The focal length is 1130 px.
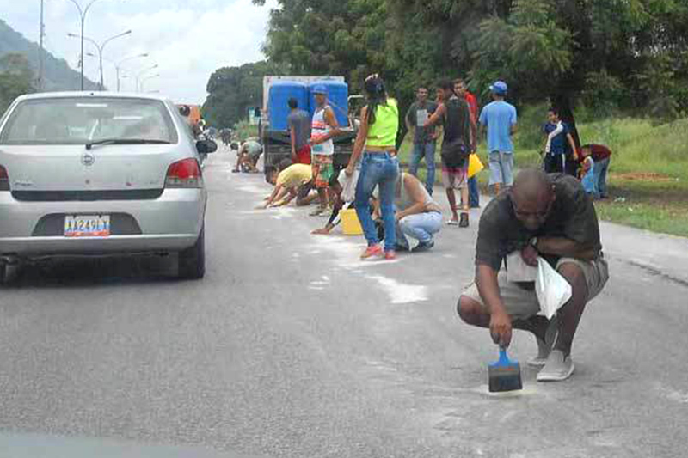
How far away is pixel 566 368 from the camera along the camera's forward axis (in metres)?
6.23

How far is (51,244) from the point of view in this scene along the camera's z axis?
29.9ft

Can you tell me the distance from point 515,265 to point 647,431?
1.30 m

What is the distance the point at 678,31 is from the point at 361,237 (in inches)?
354

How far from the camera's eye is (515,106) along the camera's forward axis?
69.7 ft

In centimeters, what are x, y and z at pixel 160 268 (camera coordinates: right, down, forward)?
(-175, 38, 1077)

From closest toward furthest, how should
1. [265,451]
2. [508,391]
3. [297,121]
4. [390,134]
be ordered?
[265,451]
[508,391]
[390,134]
[297,121]

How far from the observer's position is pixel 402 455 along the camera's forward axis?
16.0 ft

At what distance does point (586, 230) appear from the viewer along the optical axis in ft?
19.9

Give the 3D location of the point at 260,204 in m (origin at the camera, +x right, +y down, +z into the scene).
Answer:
(-1.43, -0.41, 19.25)

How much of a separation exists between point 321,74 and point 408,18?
59.3 ft

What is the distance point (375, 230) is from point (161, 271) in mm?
2275

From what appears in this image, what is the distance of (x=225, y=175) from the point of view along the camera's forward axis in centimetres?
3128

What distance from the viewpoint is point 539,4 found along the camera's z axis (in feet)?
59.7

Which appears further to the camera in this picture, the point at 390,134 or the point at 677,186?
the point at 677,186

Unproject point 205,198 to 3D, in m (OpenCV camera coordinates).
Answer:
(-1.24, -0.28, 10.09)

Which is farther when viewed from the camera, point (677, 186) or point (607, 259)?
point (677, 186)

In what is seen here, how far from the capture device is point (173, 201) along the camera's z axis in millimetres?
9273

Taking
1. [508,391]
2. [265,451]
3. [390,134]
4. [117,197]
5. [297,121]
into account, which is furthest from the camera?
[297,121]

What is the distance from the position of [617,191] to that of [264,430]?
17.3 metres

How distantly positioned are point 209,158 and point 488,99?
29.4 metres

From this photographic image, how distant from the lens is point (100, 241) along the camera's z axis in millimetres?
9164
